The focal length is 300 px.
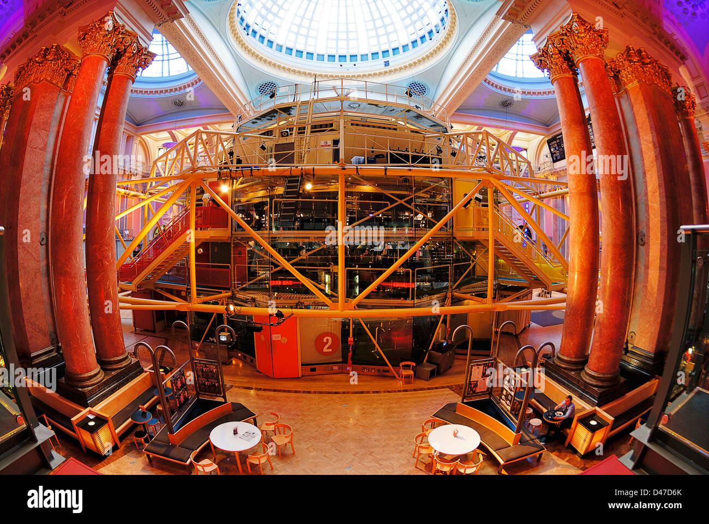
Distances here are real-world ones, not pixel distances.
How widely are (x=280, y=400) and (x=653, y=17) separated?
15297mm

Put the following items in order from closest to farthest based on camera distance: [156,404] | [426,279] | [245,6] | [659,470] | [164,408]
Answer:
[659,470], [164,408], [156,404], [426,279], [245,6]

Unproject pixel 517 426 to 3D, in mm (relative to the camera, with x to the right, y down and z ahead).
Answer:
(3470, 3481, 6273)

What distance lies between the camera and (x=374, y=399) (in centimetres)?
942

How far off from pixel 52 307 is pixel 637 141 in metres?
17.1

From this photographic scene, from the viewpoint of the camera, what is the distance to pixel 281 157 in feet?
42.5

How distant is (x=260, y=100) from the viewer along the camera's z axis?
19594 mm

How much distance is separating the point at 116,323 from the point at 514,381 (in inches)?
395

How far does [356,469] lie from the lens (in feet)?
20.9

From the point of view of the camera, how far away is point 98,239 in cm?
727

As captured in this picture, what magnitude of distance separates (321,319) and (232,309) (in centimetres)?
437

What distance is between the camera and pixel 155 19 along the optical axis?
27.9ft

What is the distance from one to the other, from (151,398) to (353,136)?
482 inches

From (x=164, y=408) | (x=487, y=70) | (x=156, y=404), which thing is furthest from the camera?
(x=487, y=70)

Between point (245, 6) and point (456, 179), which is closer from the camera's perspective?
point (456, 179)

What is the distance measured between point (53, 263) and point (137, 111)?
66.5 feet

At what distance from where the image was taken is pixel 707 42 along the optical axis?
26.8 ft

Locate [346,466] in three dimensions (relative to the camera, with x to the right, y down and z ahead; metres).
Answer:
(-0.17, 4.45, 6.43)

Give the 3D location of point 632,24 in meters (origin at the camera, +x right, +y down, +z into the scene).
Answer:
(7.56, -6.44, 8.02)

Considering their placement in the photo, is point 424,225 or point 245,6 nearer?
point 424,225

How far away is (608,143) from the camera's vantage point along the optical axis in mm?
7141

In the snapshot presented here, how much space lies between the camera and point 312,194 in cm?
1183

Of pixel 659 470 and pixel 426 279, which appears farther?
pixel 426 279
